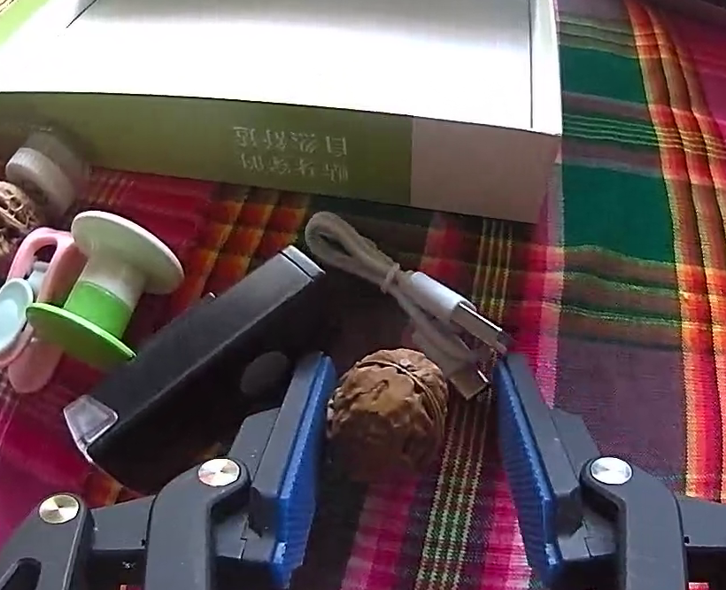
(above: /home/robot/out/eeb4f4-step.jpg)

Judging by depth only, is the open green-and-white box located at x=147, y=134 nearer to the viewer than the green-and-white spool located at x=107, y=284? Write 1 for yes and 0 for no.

0

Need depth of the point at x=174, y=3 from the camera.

0.232 m

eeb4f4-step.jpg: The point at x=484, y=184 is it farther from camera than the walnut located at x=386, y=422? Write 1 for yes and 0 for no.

1

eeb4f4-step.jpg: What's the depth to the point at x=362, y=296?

0.143 m

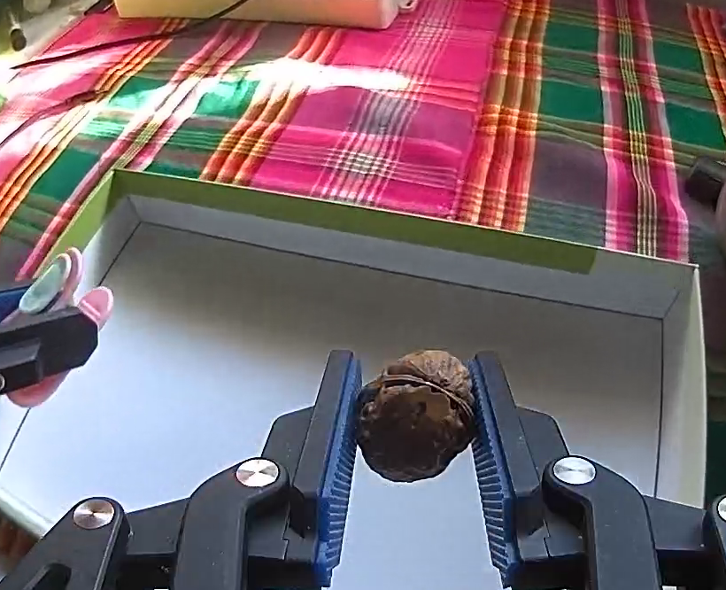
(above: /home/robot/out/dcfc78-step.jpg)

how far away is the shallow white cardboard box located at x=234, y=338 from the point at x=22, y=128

0.248 m

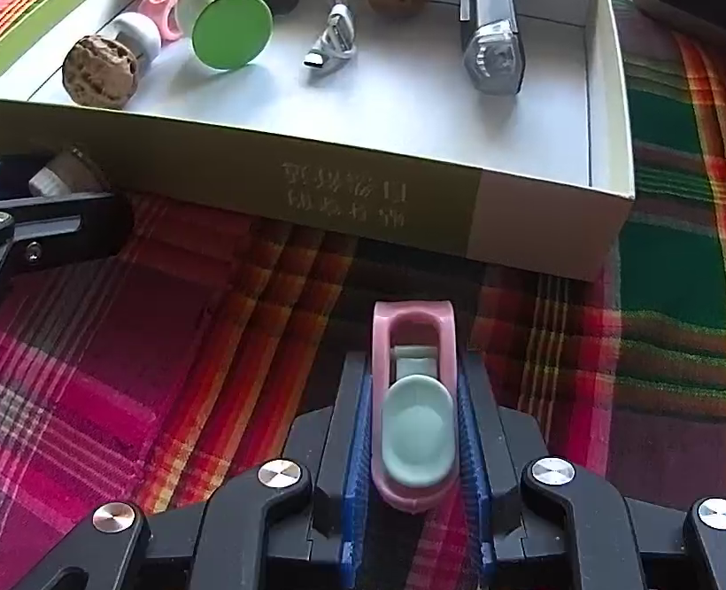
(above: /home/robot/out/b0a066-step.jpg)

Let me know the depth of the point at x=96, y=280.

0.151 m

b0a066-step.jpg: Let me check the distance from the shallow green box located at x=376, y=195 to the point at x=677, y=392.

0.093 m

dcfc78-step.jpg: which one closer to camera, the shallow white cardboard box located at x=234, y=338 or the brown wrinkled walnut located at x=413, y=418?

The brown wrinkled walnut

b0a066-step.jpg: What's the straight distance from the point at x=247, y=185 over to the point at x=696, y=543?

0.133 m

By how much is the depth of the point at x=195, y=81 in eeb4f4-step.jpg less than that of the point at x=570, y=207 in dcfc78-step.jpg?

0.030 m

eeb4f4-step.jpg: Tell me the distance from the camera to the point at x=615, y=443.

0.117 m

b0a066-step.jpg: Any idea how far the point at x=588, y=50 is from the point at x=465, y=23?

0.056 m

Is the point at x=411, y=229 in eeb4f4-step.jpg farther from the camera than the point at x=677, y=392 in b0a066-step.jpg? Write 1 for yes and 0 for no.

1

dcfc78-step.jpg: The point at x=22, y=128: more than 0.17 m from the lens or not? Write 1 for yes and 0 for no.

1

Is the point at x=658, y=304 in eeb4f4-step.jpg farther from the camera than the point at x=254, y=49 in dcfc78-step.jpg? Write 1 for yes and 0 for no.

0

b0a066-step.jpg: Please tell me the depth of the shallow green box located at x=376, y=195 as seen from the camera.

0.135 m

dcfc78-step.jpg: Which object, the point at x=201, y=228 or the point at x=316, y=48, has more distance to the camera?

The point at x=316, y=48

